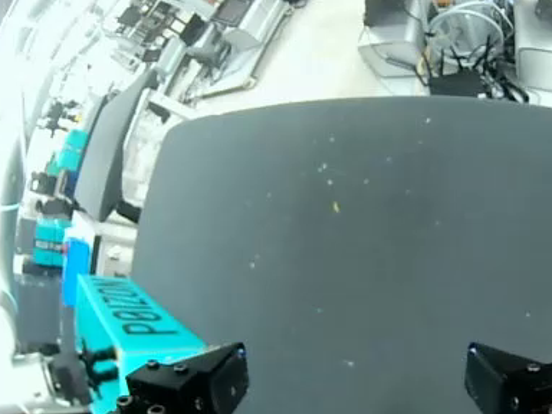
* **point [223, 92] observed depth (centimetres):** 213
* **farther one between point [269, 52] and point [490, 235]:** point [269, 52]
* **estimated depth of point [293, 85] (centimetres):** 163
